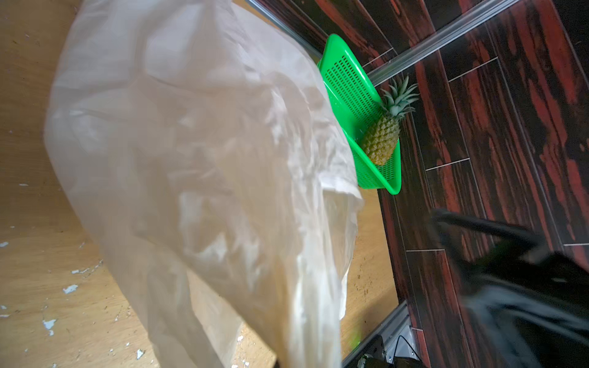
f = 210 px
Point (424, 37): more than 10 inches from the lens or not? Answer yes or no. yes
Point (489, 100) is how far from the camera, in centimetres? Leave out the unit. 54.9
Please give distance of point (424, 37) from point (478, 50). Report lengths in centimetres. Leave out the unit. 14.7
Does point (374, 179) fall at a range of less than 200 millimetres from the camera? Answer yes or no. no
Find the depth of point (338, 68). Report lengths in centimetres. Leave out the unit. 54.2
